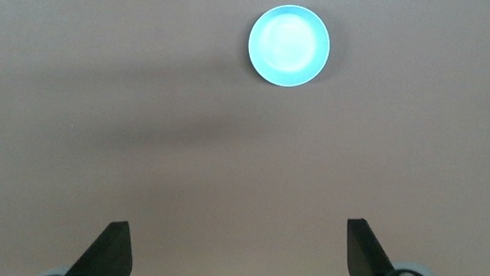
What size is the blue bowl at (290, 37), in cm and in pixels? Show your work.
True span ≈ 12.3 cm
Opposite edges: (289, 5), (289, 86)
Apparent span = 86 − 5 = 81 px
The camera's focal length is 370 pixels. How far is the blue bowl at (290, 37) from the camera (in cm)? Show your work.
Depth = focal length × true span / apparent span = 370 × 12.3 / 81 = 56.2 cm
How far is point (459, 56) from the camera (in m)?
0.591
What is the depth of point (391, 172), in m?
0.634
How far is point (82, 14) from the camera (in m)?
0.578
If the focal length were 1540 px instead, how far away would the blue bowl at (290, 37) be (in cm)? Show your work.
Depth = focal length × true span / apparent span = 1540 × 12.3 / 81 = 233.9 cm
